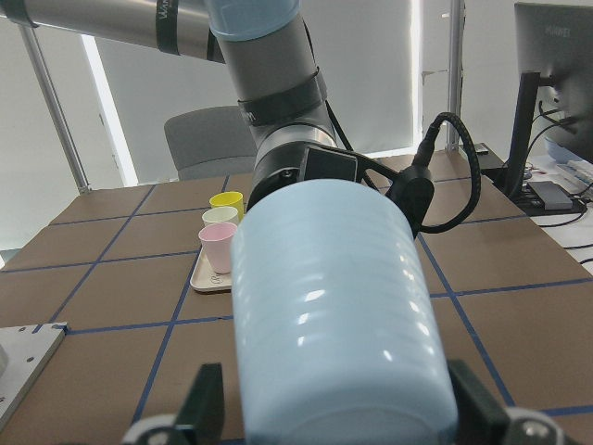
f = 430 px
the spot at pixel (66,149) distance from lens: 51.9 inches
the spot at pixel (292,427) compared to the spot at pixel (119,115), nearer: The spot at pixel (292,427)
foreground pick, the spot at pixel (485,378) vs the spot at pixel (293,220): The spot at pixel (293,220)
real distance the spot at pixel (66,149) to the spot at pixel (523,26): 52.9 inches
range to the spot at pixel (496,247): 32.7 inches
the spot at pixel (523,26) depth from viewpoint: 43.9 inches
